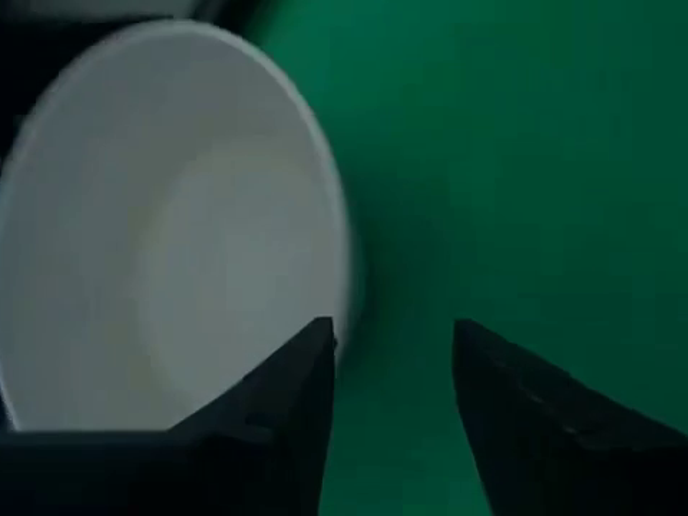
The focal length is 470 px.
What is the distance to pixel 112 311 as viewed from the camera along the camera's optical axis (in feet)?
0.644

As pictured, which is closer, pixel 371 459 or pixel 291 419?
pixel 291 419

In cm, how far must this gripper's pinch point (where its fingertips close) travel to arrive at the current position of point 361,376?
7.9

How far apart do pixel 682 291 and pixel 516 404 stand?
102mm

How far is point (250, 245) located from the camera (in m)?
0.191

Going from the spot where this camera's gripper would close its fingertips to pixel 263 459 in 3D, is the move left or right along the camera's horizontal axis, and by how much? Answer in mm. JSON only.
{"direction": "left", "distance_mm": 23}

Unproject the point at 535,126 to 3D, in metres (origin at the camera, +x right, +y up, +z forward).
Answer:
(0.068, 0.047, 0.163)

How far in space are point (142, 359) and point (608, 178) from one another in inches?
7.48

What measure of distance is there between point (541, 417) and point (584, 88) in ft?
0.443

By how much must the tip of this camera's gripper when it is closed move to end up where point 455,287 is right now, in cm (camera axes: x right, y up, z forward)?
(2.7, 0.9, 6.1)

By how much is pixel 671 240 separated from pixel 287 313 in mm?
134

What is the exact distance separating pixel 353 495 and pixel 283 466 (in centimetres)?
13.5

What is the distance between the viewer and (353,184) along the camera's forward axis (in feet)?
0.637

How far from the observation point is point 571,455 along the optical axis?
0.186 feet

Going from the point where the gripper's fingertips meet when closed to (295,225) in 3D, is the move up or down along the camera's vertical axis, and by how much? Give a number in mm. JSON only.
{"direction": "up", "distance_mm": 33}

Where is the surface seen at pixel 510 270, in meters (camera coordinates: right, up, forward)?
(0.059, -0.004, 0.162)

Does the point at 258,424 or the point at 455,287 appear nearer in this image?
the point at 258,424

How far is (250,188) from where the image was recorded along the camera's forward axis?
0.190 metres

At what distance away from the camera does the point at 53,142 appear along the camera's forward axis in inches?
6.92

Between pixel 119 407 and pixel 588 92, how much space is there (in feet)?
0.681

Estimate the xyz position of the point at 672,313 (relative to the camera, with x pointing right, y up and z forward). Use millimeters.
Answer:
(101, -17, 138)

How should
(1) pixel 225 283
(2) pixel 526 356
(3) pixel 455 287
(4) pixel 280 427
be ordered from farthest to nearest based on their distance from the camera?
(1) pixel 225 283 → (3) pixel 455 287 → (2) pixel 526 356 → (4) pixel 280 427

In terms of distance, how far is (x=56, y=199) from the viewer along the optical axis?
18.4 centimetres

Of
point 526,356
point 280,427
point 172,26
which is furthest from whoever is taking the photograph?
point 172,26

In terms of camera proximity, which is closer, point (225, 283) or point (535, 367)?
point (535, 367)

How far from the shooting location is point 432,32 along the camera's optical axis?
0.184 m

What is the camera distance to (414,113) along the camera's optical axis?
0.184 meters
